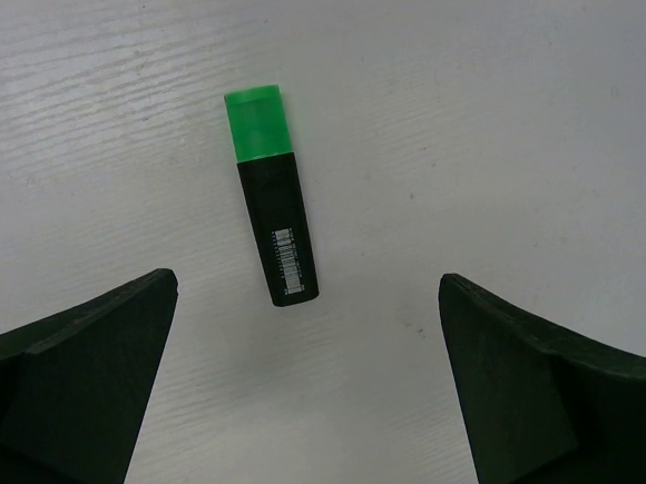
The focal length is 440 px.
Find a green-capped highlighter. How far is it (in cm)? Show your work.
Position in the image: (254, 109)
Edges: (250, 90), (297, 301)
Size in the image = sqrt((297 - 250)^2 + (301 - 90)^2) = 216 px
Real size: about 10.3 cm
Distance from the camera = focal length * real size / size in the image = 440 * 10.3 / 216 = 21.0 cm
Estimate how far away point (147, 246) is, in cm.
21.1
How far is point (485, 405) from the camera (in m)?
0.107
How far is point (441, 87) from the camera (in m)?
0.224
